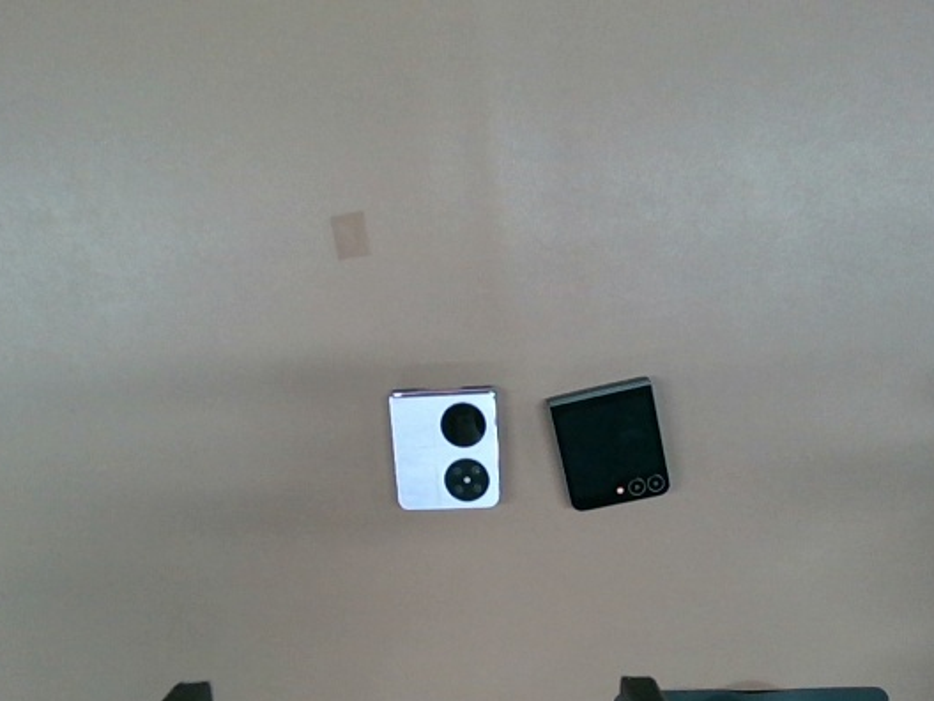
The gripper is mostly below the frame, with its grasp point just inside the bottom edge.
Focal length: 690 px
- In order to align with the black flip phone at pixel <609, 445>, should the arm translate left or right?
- Right.
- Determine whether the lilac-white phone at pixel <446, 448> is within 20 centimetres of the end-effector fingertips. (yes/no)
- No.
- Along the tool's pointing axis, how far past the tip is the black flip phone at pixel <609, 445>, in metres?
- About 0.31 metres.
